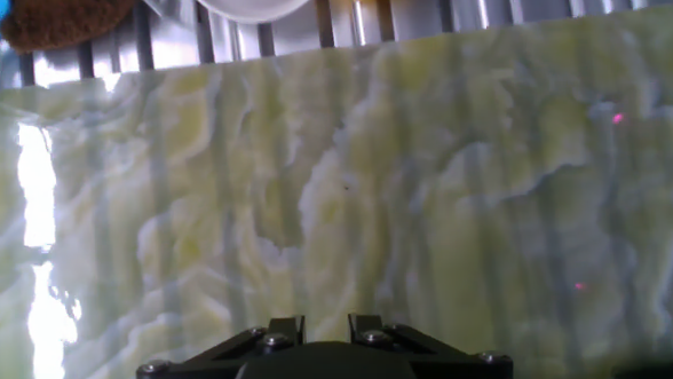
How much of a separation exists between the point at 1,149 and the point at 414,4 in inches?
11.28

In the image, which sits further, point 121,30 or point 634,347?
point 121,30

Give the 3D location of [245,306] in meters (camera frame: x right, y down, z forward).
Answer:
(-0.057, 0.073, 0.326)

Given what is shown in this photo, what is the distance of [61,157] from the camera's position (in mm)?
336

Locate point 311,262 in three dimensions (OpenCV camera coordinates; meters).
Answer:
(-0.016, 0.046, 0.327)

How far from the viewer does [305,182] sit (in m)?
0.330

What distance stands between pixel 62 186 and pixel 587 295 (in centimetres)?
33.8

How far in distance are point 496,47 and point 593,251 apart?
14.2 centimetres

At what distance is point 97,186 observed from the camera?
33.4 centimetres

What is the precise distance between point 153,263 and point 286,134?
0.386 feet

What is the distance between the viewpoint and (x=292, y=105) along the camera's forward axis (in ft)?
1.095

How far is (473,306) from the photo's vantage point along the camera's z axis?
322mm

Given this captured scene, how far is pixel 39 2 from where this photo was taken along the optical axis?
315 mm

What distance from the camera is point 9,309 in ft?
1.083

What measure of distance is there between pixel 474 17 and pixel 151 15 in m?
0.213

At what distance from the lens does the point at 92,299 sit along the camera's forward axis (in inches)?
12.95

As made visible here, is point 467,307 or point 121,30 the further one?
point 121,30

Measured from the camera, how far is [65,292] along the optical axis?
33.0 cm

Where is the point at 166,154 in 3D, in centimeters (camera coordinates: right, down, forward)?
(-11.0, -2.3, 33.4)

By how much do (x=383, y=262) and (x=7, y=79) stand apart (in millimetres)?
276
